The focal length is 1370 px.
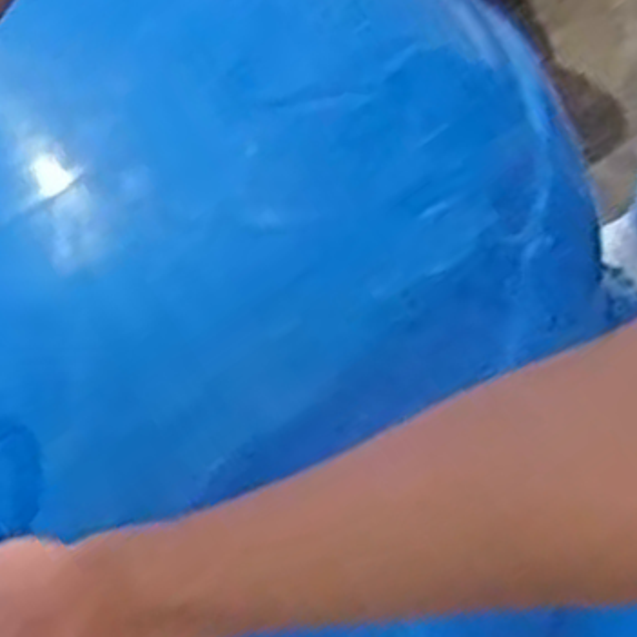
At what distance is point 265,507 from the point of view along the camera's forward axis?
1.511 feet

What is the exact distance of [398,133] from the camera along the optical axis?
27.96 inches

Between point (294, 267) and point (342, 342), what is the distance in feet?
0.136

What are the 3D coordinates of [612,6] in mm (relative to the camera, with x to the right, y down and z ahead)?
(306, -328, 1483)

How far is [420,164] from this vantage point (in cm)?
71.3

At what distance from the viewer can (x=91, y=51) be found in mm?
636

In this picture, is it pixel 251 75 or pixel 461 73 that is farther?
pixel 461 73

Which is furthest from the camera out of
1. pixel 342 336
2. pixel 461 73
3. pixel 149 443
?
pixel 461 73

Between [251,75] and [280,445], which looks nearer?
[280,445]

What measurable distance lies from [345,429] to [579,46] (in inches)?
37.48

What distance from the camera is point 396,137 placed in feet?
2.329

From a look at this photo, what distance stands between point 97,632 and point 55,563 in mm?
31

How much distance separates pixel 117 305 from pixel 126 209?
1.85 inches

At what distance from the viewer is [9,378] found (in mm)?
563

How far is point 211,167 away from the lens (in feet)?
2.106

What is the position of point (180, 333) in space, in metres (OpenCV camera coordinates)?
(-0.062, 0.006, 0.609)

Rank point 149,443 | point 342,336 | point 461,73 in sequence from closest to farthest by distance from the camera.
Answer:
point 149,443
point 342,336
point 461,73

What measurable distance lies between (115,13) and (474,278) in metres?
0.221

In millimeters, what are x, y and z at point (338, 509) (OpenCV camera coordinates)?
(6, 59, 428)

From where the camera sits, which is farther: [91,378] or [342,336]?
[342,336]

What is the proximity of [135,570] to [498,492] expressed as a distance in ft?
0.486

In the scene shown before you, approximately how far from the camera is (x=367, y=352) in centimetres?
63.9

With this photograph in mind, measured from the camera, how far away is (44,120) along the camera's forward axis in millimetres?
608
